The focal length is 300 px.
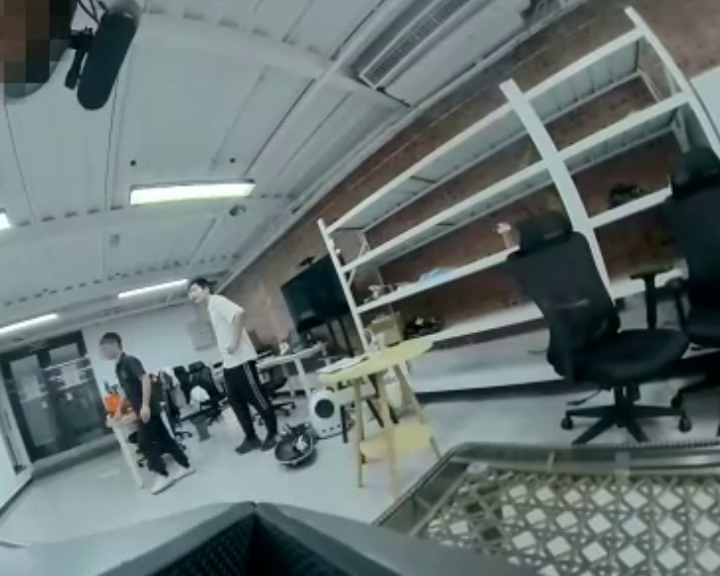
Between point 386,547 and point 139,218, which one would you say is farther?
point 139,218

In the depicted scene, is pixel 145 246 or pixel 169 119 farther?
pixel 145 246

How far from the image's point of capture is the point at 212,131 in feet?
6.513

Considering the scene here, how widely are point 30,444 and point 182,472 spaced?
10.525 ft

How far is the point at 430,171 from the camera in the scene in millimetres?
2119

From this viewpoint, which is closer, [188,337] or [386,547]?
[386,547]

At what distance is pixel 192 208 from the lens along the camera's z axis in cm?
261.5

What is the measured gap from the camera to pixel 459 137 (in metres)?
1.832

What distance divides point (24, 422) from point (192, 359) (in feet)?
9.643

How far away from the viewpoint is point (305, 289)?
313.2 cm

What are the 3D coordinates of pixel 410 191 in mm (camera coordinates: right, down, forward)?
(395, -730, 2350)

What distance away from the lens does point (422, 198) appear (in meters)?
2.524

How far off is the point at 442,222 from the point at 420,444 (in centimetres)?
139.8

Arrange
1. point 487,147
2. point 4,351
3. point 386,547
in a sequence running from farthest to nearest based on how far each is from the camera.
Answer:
1. point 4,351
2. point 487,147
3. point 386,547

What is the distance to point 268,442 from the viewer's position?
224.1 centimetres

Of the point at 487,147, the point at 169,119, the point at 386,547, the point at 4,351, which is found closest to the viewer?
the point at 386,547

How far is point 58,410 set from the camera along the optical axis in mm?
2589

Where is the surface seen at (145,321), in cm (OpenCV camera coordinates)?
(-317.3, 40.8, 366.5)

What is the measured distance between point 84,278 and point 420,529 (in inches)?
162.70

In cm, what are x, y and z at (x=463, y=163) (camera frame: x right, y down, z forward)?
(76.0, -88.5, 218.2)

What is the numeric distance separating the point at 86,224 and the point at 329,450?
2.740 m

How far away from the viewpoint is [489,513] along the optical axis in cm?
28.9

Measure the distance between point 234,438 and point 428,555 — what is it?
10.576 feet
